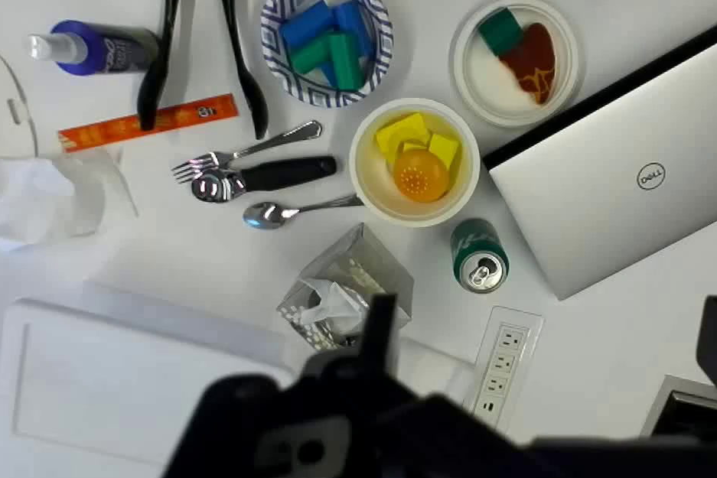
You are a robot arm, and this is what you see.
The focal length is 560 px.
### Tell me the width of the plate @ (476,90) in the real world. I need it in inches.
About 6 in

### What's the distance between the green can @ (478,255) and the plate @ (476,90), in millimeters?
About 209 mm

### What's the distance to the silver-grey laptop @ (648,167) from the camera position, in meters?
About 0.68 m

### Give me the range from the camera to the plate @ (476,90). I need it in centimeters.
About 69 cm

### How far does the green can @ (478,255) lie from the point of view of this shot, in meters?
About 0.63 m

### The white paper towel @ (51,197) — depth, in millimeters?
About 701 mm

